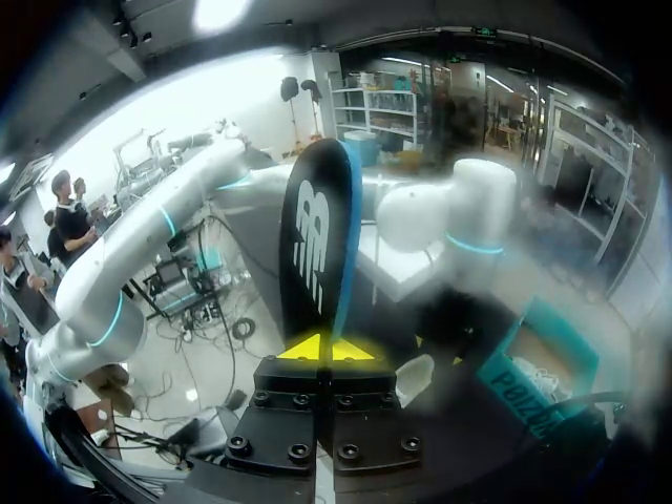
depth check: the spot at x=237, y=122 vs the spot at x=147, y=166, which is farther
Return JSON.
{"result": "spot at x=237, y=122"}

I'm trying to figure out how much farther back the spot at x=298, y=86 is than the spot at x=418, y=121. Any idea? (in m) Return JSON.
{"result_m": 0.94}

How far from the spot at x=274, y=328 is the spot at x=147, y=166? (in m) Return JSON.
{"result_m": 1.64}

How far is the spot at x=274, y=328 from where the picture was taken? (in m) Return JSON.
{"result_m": 1.59}

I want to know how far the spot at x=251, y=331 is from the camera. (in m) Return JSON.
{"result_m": 1.57}

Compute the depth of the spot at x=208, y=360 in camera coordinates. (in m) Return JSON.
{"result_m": 1.38}

